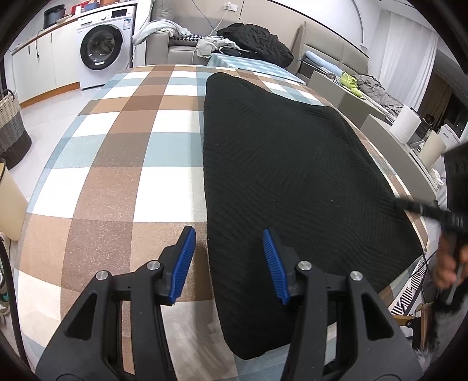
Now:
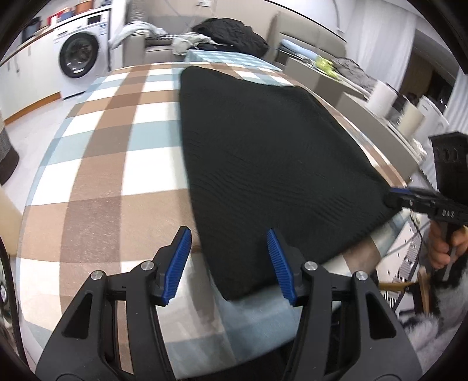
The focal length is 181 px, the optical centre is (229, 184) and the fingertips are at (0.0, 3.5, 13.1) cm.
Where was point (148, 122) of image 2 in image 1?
[168, 132]
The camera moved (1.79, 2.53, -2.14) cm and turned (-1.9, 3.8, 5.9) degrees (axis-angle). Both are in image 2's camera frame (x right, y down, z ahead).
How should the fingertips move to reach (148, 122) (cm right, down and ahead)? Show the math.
Match in image 1: (168, 132)
Lens distortion: too large to triangulate
Depth ≈ 25.3 cm
Right of the camera ≈ -12.8 cm
Down from the camera ≈ -9.7 cm
From the fingertips = (right, down, depth) − fingertips = (-12.8, -9.7, 25.3) − (0.0, 3.5, 13.1) = (-12.8, -13.2, 12.2) cm
Is that point where the fingertips would close? no
